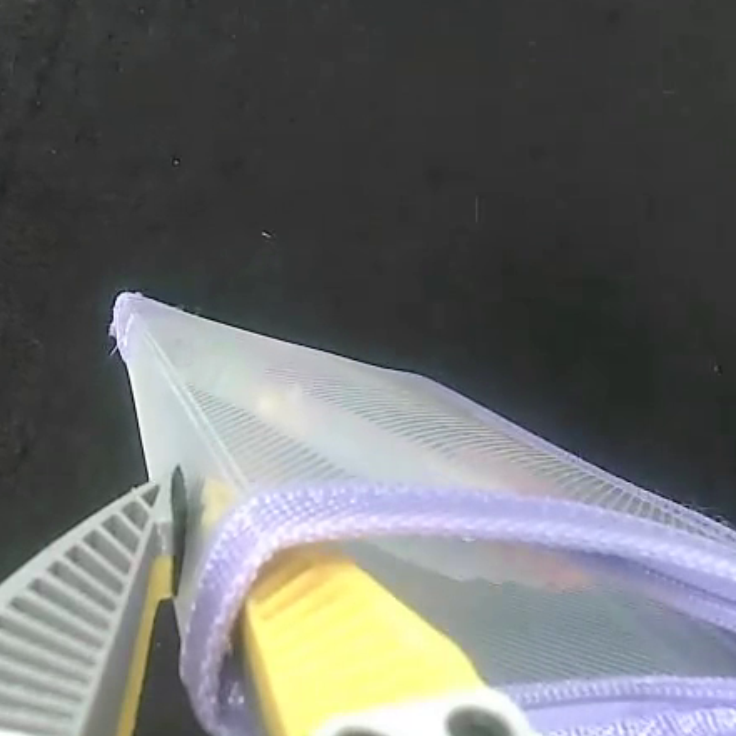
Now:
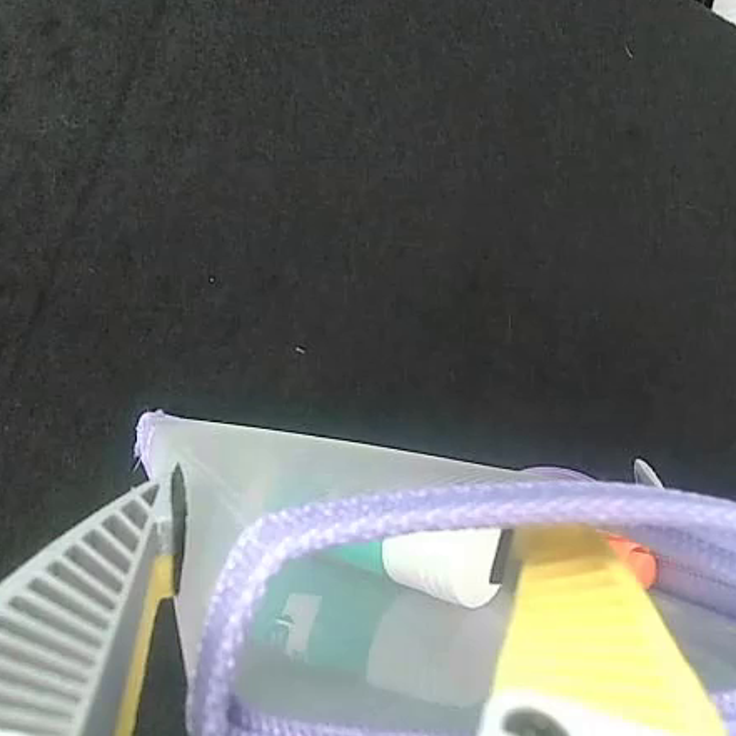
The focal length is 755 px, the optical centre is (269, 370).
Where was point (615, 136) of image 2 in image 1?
[584, 18]
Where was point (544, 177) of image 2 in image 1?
[513, 60]
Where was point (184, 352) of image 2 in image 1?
[149, 236]
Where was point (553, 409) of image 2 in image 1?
[513, 295]
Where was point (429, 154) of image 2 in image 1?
[397, 35]
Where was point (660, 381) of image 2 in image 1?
[619, 267]
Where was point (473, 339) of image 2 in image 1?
[436, 225]
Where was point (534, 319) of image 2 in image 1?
[498, 205]
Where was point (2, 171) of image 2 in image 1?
out of view
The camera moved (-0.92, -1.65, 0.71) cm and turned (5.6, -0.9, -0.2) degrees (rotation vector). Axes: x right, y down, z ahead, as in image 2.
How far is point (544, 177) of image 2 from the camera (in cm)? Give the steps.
Same point in image 1: (513, 60)
Lens distortion: small
Without the rotation = (513, 60) rotated by (-5.6, 0.9, 0.2) degrees = (519, 143)
Shift in y = 143 - 177 = -34 px
Pixels from centre = 143 - 370 = -227 px
Depth = (focal length * move down - pixels from centre * move ahead) / shift = (755 * (-1.65) - (-227) * 0.71) / (-34) = (-1245.75 - (-161.17)) / (-34) = -1084.58 / (-34) = 31.9 cm
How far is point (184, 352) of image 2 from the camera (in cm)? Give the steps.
Same point in image 1: (149, 236)
Lens distortion: small
Without the rotation = (149, 236) rotated by (-5.6, 0.9, 0.2) degrees = (163, 311)
Shift in y = 311 - 352 = -41 px
Pixels from centre = 311 - 370 = -59 px
Depth = (focal length * move down - pixels from centre * move ahead) / shift = (755 * (-1.65) - (-59) * 0.71) / (-41) = (-1245.75 - (-41.89)) / (-41) = -1203.86 / (-41) = 29.4 cm
